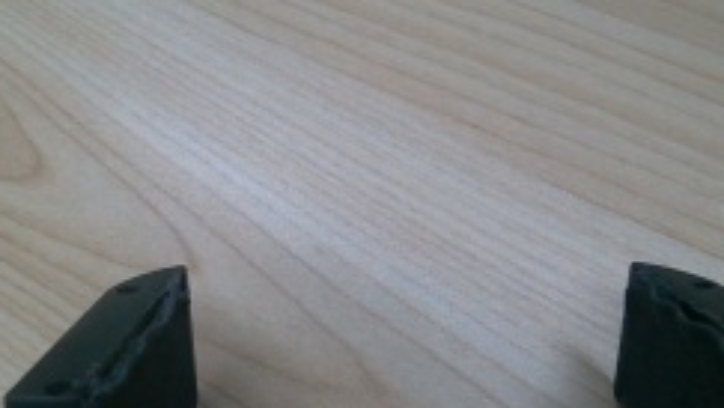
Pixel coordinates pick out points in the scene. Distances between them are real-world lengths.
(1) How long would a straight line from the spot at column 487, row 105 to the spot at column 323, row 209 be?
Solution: 4.4 centimetres
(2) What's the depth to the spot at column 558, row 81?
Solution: 14.7 centimetres
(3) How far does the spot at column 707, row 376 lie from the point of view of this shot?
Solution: 7.0 centimetres
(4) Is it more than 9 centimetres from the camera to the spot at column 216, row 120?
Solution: Yes
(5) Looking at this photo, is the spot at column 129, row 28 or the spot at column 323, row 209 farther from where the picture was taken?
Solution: The spot at column 129, row 28
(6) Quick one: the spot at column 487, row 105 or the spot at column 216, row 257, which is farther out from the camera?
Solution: The spot at column 487, row 105
